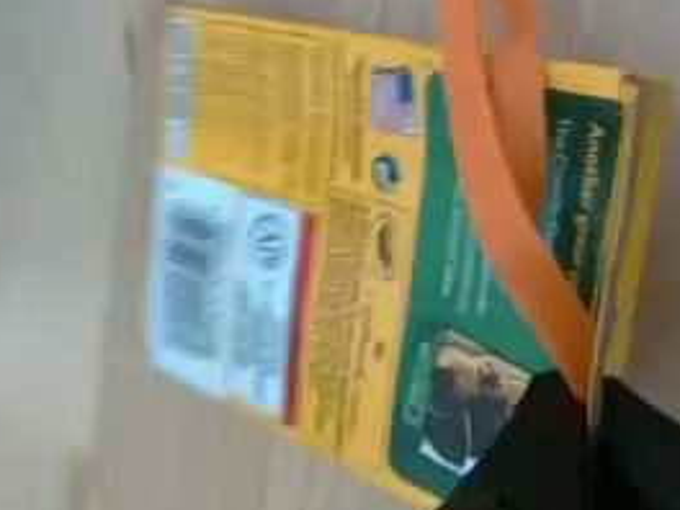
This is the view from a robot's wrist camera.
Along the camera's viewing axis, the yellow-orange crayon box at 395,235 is 13.0 centimeters out.
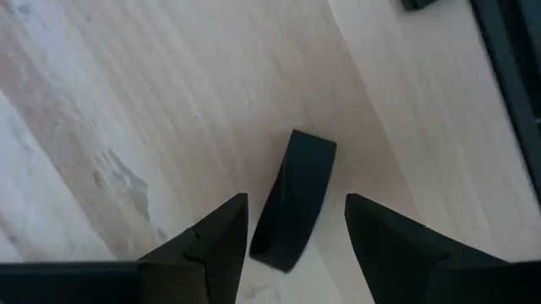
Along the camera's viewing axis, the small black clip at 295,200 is 10.7 centimeters out.
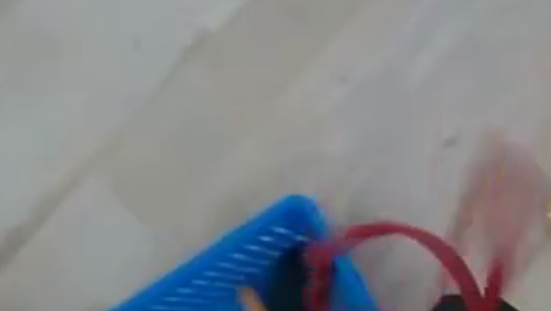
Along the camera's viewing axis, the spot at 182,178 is 34.0 centimeters out.
